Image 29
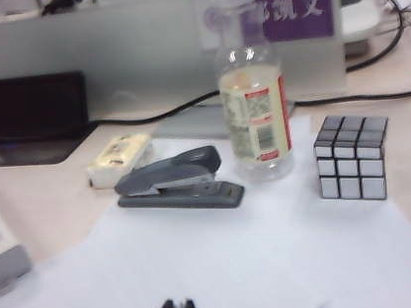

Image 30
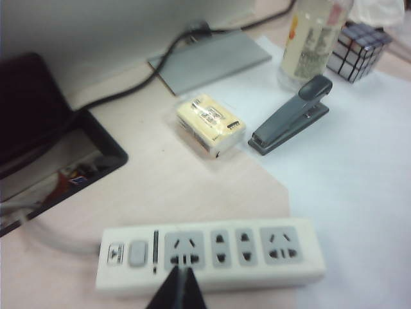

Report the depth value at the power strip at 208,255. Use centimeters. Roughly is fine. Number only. 26
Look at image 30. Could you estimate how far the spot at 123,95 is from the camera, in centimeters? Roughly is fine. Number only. 41
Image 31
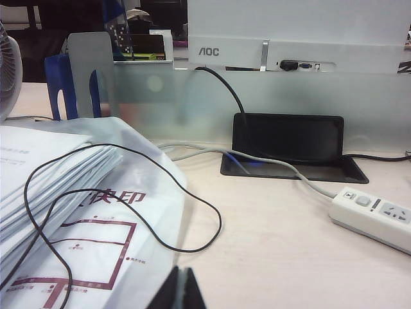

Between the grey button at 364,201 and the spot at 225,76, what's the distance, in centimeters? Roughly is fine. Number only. 36
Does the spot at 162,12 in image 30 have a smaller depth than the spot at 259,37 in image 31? yes
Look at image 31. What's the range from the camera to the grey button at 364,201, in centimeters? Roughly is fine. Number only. 40
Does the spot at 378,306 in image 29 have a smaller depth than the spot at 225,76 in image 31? yes
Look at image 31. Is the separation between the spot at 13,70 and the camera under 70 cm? yes
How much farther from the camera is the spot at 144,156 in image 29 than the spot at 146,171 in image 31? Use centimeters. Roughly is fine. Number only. 8
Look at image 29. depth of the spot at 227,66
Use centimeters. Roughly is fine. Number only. 42
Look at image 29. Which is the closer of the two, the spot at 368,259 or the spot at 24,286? spot at 368,259
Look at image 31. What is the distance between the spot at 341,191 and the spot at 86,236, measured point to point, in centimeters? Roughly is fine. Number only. 35
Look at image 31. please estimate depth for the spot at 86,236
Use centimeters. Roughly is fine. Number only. 34
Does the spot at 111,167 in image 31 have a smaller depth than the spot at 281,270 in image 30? no
